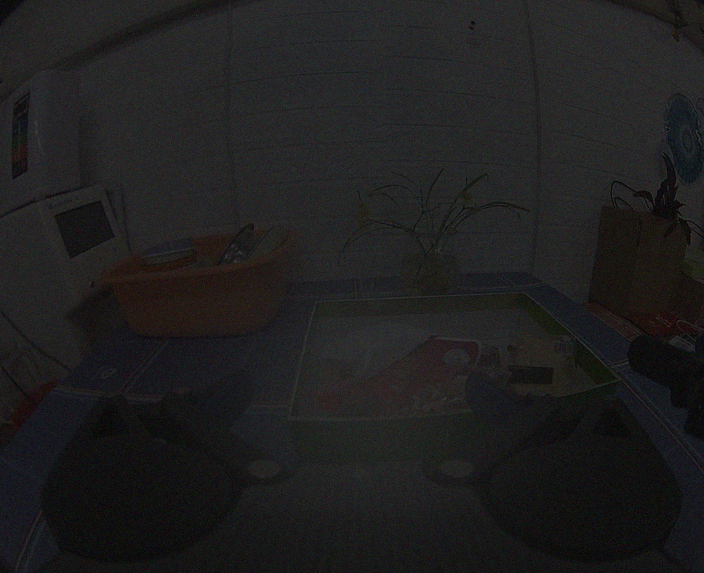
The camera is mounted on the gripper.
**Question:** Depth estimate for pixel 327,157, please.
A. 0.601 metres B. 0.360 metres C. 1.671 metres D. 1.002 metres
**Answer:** A

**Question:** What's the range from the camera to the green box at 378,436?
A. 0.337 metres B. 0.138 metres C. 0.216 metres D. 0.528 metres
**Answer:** C

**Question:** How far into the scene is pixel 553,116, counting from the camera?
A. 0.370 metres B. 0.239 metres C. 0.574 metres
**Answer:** C

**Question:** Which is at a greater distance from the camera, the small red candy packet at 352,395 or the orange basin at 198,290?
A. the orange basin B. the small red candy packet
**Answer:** A

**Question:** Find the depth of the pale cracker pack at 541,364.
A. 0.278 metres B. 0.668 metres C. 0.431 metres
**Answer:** A

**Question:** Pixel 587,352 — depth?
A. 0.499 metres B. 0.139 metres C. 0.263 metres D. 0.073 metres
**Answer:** C

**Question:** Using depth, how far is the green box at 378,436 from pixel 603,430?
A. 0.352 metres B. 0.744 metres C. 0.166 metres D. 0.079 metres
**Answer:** C

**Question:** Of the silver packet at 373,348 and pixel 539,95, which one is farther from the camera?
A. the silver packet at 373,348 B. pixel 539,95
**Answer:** B

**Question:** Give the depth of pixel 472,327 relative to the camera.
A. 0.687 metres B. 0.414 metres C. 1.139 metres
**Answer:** B

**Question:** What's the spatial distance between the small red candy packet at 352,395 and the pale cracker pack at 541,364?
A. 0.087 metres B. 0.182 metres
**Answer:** B

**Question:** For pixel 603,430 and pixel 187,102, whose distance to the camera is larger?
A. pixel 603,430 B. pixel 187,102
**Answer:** B

